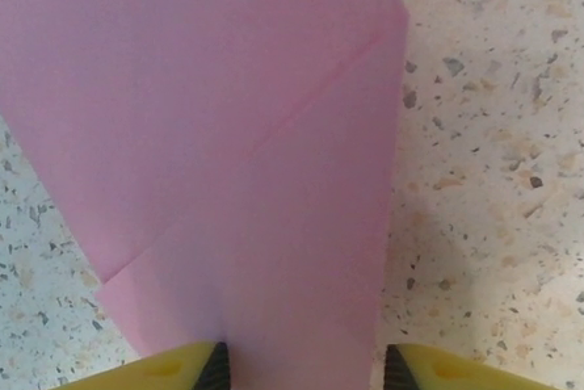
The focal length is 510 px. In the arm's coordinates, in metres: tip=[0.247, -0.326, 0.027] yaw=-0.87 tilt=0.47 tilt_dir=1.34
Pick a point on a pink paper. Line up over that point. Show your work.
Pink paper: pixel (247, 129)
Spot straight below the gripper: (326, 337)
Error right in the picture ≈ -0.017 m
Error up in the picture ≈ 0.043 m
Picture right, in the arm's axes = (cos(yaw), sin(yaw)) = (cos(-0.87), sin(-0.87)) = (0.645, -0.764)
Picture up, in the arm's axes = (-sin(yaw), cos(yaw)) = (0.764, 0.645)
Move = error right × picture right + error up × picture up = -0.017 × (0.645, -0.764) + 0.043 × (0.764, 0.645) = (0.022, 0.041) m
Goal = tip + move = (0.247, -0.326) + (0.022, 0.041) = (0.269, -0.285) m
Length of the move = √(0.022² + 0.041²) = 0.047 m
Lined up to begin with (within 0.02 m)? 0.047 ≥ 0.02, so no
